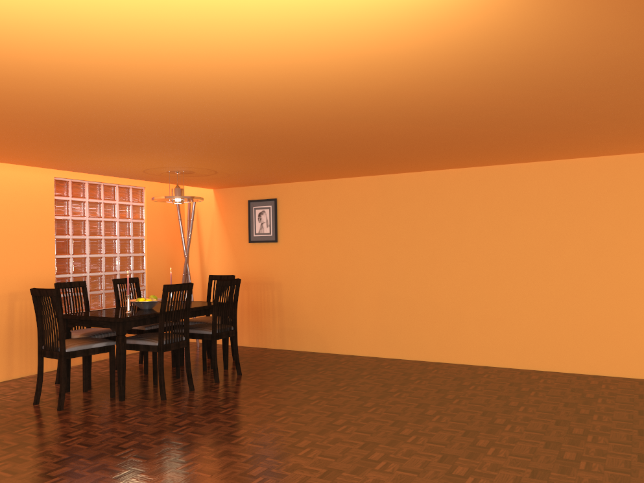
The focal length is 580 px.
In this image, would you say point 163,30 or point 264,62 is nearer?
point 163,30

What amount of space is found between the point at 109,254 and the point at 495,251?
11.9ft

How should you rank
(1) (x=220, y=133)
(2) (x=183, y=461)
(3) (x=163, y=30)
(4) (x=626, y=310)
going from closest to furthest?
1. (3) (x=163, y=30)
2. (2) (x=183, y=461)
3. (1) (x=220, y=133)
4. (4) (x=626, y=310)

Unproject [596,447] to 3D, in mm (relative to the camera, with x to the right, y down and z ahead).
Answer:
(1387, 1043, 2911)

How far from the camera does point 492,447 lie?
9.67 ft

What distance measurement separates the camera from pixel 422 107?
2826mm

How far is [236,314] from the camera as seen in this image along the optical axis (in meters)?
4.76

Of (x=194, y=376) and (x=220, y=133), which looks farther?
(x=194, y=376)

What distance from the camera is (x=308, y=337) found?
579cm

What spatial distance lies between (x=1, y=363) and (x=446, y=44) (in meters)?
4.39

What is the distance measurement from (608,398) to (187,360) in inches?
115

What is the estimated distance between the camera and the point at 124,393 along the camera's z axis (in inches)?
157

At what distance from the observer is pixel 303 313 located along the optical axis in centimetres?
581

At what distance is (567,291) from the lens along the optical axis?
4618 mm

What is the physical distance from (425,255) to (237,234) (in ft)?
6.97

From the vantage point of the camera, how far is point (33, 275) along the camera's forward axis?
493 cm

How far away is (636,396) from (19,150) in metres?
4.41

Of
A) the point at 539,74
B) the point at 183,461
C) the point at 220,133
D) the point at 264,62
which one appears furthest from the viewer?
the point at 220,133

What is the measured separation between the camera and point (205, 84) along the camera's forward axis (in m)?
2.36

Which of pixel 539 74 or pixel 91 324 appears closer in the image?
pixel 539 74

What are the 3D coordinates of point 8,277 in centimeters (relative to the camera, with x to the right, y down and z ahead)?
(-258, 29, 473)

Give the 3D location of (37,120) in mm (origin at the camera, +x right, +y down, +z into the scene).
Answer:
(-1450, -619, 2933)

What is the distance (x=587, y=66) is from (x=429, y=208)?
9.79ft
